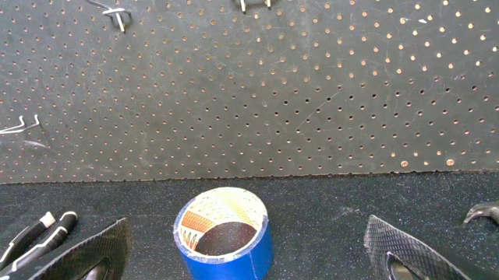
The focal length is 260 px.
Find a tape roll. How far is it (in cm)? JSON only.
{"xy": [221, 226], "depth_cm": 29.6}
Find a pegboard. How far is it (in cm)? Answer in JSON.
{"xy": [302, 88], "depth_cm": 30.1}
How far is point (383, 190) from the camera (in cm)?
30.5
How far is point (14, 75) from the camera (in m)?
0.365
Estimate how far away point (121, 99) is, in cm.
35.1
